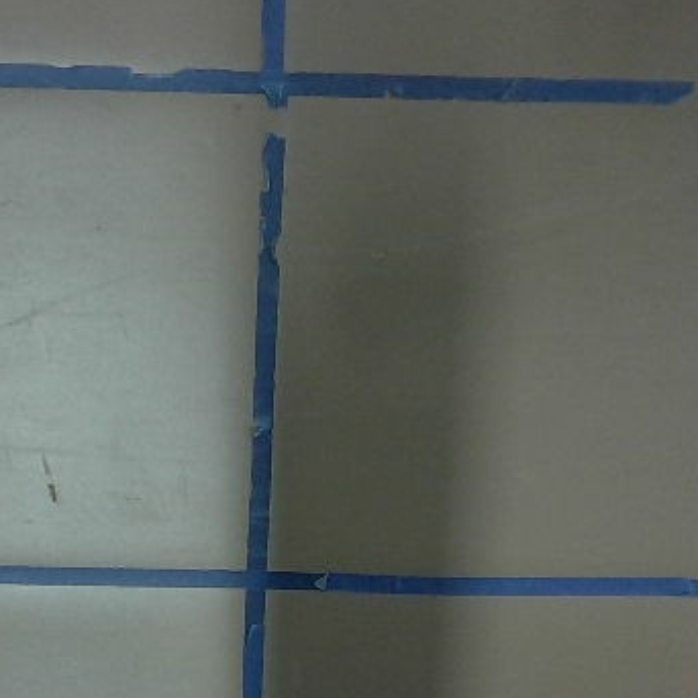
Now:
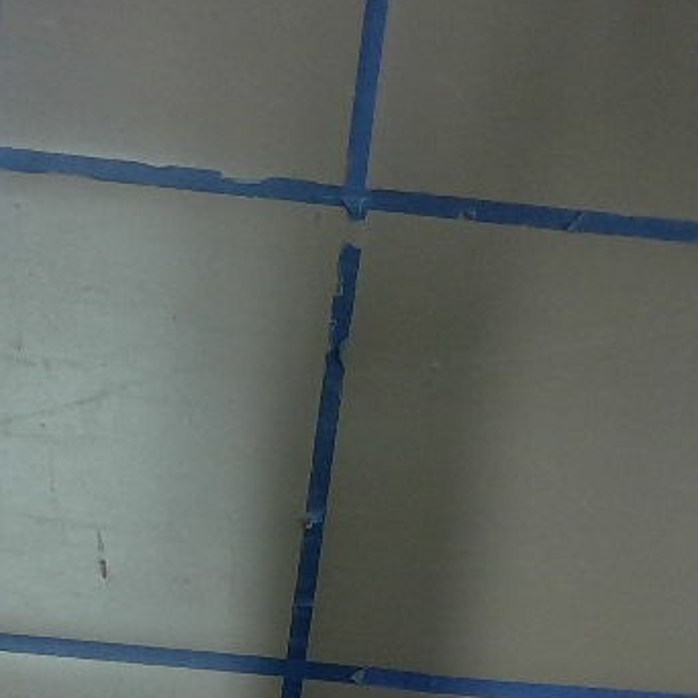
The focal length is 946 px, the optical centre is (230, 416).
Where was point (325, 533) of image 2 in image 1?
[275, 440]
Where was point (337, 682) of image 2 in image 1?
[301, 590]
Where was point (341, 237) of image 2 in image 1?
[263, 128]
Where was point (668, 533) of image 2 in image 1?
[629, 413]
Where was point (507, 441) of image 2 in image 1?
[454, 330]
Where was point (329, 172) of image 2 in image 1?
[244, 58]
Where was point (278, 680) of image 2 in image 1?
[241, 592]
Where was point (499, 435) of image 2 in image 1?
[445, 325]
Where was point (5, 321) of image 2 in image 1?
out of view
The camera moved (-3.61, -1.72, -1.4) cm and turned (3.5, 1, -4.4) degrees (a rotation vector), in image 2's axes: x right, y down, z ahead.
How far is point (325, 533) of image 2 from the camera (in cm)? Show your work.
Match in image 1: (275, 440)
Lens distortion: small
Without the rotation = (275, 440) rotated by (-3.5, -1, 4.4) degrees = (254, 501)
Parallax in x = 254 - 325 = -71 px
Pixels from centre = 254 - 230 = 24 px
Depth = (focal length × move right - pixels from centre × move ahead) / parallax = (946 × (-3.61) - 24 × (-1.4)) / (-71) = (-3415.06 - (-33.6)) / (-71) = -3381.46 / (-71) = 47.6 cm
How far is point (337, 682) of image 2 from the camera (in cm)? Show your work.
Match in image 1: (301, 590)
Lens distortion: small
Without the rotation = (301, 590) rotated by (-3.5, -1, 4.4) degrees = (269, 655)
Parallax in x = 269 - 337 = -68 px
Pixels from centre = 269 - 230 = 39 px
Depth = (focal length × move right - pixels from centre × move ahead) / parallax = (946 × (-3.61) - 39 × (-1.4)) / (-68) = (-3415.06 - (-54.6)) / (-68) = -3360.46 / (-68) = 49.4 cm
